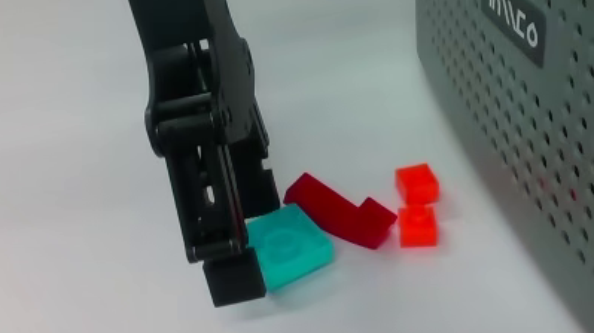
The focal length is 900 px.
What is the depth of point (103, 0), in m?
0.574
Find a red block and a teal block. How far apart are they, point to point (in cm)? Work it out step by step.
Red block: pixel (419, 188), depth ≈ 40.0 cm
Teal block: pixel (286, 240), depth ≈ 37.3 cm
Difference across the image ≈ 5.9 cm
Depth difference = 40.0 − 37.3 = 2.7 cm
Straight-line distance = √(difference across the image² + depth difference²) = √(5.9² + 2.7²) = 6.5 cm
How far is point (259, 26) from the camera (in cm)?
54.4
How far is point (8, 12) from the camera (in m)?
0.562
